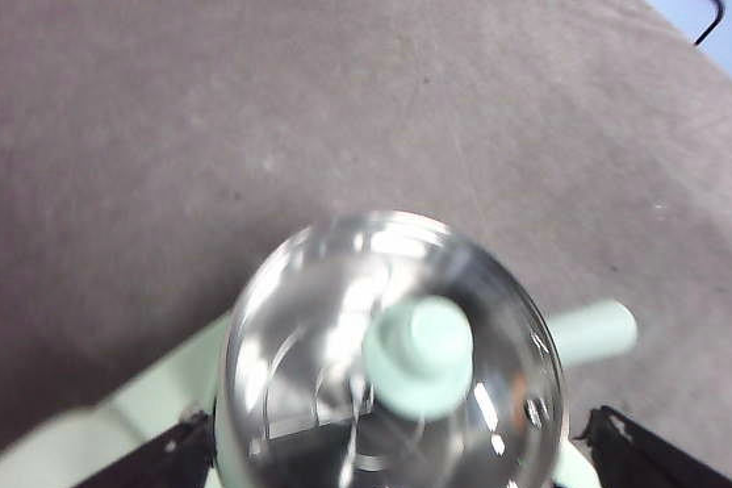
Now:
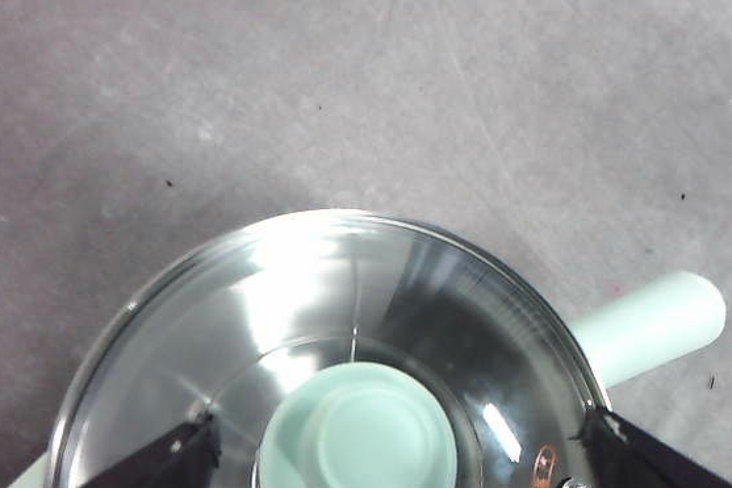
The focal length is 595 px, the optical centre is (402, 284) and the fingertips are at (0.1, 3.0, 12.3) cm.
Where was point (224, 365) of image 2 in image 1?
[319, 312]
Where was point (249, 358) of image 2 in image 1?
[334, 311]
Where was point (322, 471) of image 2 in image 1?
[414, 339]
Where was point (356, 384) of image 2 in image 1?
[430, 305]
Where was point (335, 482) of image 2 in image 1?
[422, 343]
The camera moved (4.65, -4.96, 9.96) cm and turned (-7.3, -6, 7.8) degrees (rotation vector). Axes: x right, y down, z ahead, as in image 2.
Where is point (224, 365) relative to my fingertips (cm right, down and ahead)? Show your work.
Match in image 1: (319, 312)
Lens distortion: small
With the camera's turn undone = (319, 312) rotated by (7.3, 6, -7.8) degrees = (381, 243)
Shift in x = 381 - 224 = 157 px
Pixels from centre = 381 - 402 = -21 px
Depth = (focal length * move right - pixels from centre * move ahead) / shift = (595 * 4.65 - (-21) * 9.96) / 157 = (2766.75 - (-209.16)) / 157 = 2975.91 / 157 = 19.0 cm
Right of the camera = (x - centre x) * depth / focal length = (224 - 402) * 19.0 / 595 = -5.7 cm
Down from the camera = (y - centre y) * depth / focal length = (365 - 284) * 19.0 / 595 = 2.6 cm
From the fingertips = (right, down, depth) - fingertips = (-5.7, 2.6, 19.0) - (0.1, 3.0, 12.3) = (-5.8, -0.4, 6.7) cm
Between the fingers? no
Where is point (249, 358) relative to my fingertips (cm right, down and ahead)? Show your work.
Match in image 1: (334, 311)
Lens distortion: small
With the camera's turn undone = (334, 311) rotated by (7.3, 6, -7.8) degrees = (396, 240)
Shift in x = 396 - 249 = 147 px
Pixels from centre = 396 - 402 = -6 px
Depth = (focal length * move right - pixels from centre * move ahead) / shift = (595 * 4.65 - (-6) * 9.96) / 147 = (2766.75 - (-59.76)) / 147 = 2826.51 / 147 = 19.2 cm
Right of the camera = (x - centre x) * depth / focal length = (249 - 402) * 19.2 / 595 = -4.9 cm
Down from the camera = (y - centre y) * depth / focal length = (358 - 284) * 19.2 / 595 = 2.4 cm
From the fingertips = (right, down, depth) - fingertips = (-4.9, 2.4, 19.2) - (0.1, 3.0, 12.3) = (-5.0, -0.6, 6.9) cm
Between the fingers? no
